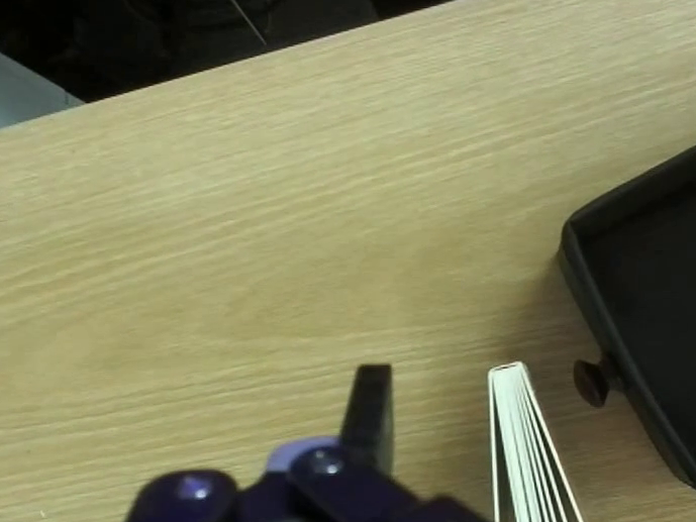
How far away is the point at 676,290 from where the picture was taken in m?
0.345

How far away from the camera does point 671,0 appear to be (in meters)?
0.371

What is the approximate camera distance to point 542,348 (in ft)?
1.189

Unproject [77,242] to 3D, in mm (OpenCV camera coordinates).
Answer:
(-147, -9, 438)

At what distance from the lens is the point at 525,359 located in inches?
14.33

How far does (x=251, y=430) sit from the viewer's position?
1.296 feet

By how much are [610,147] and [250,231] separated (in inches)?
7.70

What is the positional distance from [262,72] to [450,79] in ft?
0.342

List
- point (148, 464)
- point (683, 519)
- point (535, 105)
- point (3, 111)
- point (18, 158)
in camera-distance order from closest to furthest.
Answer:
point (683, 519)
point (535, 105)
point (148, 464)
point (18, 158)
point (3, 111)

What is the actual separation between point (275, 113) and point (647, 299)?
22.1 cm

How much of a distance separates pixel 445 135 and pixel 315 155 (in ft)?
0.233

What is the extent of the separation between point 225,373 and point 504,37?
0.758ft

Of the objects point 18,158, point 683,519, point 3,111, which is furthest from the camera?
point 3,111

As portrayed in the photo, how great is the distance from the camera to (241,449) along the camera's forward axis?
0.395 meters

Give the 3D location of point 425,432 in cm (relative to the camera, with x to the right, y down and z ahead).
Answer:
(3.9, 8.7, 37.1)

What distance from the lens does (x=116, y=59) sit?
1.135 metres

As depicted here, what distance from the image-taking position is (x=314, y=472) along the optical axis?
0.113 m

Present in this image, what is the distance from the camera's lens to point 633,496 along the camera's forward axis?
1.113 feet

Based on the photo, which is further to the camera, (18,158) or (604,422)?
(18,158)

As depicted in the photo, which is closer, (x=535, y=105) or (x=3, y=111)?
(x=535, y=105)

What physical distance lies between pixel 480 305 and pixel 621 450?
3.97 inches

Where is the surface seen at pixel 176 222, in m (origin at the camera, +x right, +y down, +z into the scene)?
(-0.092, -0.020, 0.425)

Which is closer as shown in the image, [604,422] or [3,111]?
[604,422]
